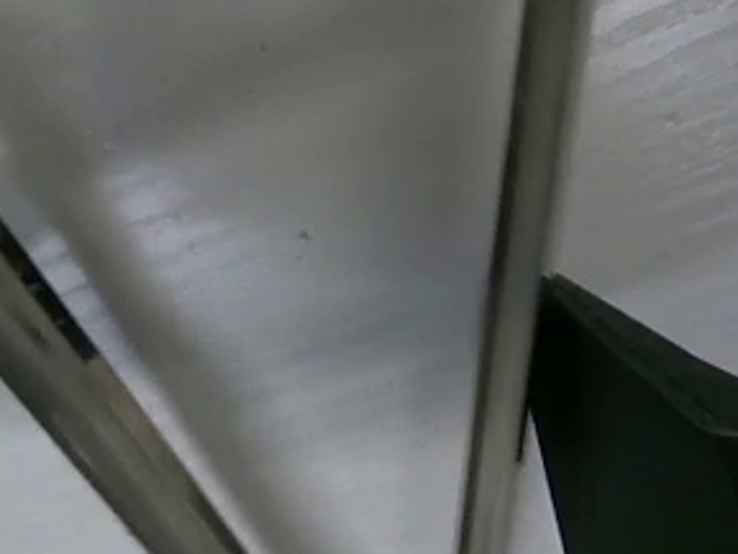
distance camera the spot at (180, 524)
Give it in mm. 177mm
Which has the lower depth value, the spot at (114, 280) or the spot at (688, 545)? the spot at (688, 545)
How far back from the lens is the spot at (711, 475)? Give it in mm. 89mm
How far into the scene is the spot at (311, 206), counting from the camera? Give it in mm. 141mm
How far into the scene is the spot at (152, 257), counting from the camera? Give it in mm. 145mm
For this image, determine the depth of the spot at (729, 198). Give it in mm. 144mm
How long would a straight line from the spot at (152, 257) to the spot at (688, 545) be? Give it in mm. 82mm
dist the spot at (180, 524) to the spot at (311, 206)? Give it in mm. 68mm
